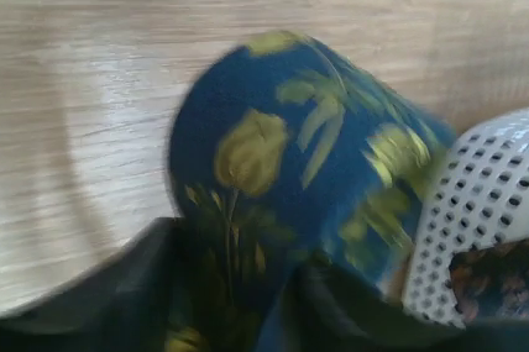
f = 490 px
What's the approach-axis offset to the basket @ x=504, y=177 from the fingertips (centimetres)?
9.4 cm
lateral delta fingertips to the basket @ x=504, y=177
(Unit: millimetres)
Right: 163 mm
